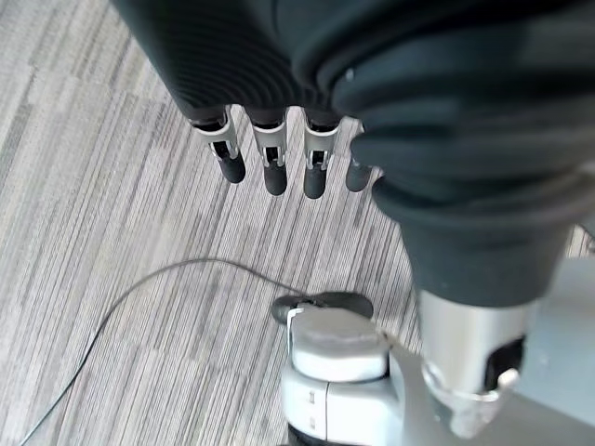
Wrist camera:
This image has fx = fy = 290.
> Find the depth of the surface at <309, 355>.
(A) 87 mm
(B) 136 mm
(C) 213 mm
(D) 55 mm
C
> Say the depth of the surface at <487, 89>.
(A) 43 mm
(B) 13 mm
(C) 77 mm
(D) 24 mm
A
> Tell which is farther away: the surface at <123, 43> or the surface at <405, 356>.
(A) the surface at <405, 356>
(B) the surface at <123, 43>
B
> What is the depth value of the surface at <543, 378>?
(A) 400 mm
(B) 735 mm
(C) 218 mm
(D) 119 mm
A
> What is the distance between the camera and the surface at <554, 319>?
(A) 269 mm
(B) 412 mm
B
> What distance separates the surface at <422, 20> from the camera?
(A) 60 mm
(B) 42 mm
B
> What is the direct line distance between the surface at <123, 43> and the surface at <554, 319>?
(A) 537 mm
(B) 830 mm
B
